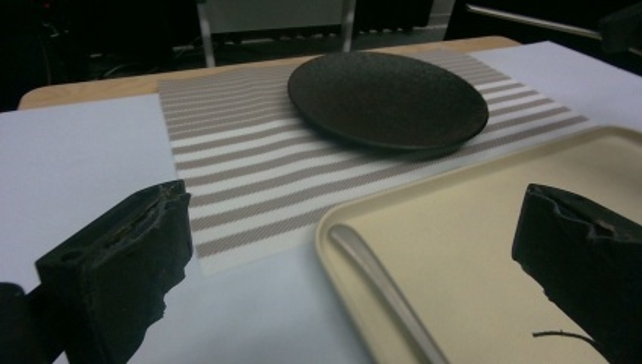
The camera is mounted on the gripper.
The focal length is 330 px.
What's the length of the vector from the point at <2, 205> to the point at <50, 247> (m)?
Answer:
0.064m
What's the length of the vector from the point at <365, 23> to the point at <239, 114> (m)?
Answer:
2.362m
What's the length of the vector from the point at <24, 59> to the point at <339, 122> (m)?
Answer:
1.274m
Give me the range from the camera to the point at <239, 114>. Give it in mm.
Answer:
337mm
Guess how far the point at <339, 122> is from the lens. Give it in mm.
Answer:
314mm
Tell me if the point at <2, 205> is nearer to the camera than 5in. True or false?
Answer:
False
